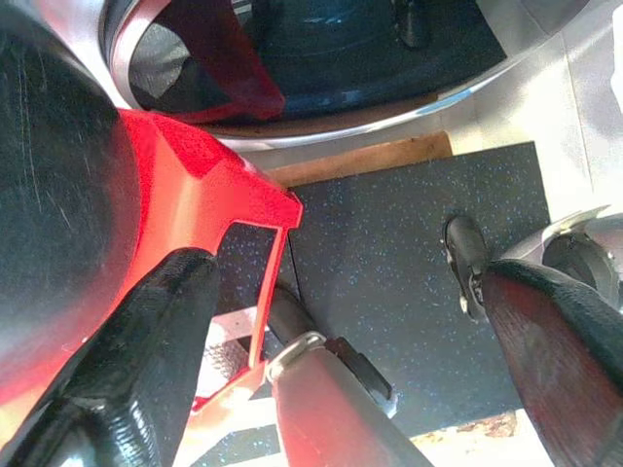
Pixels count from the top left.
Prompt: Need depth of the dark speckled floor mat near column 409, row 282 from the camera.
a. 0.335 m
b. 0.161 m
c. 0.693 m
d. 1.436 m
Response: c

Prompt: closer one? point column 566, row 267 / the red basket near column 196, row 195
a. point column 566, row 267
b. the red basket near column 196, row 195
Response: b

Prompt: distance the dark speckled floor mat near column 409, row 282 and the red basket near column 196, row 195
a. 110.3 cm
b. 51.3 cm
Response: b

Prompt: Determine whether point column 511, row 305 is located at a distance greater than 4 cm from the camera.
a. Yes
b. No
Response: a

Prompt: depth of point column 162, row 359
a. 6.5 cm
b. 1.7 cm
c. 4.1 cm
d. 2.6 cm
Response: a

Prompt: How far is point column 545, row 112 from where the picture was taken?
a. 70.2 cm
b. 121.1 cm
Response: a

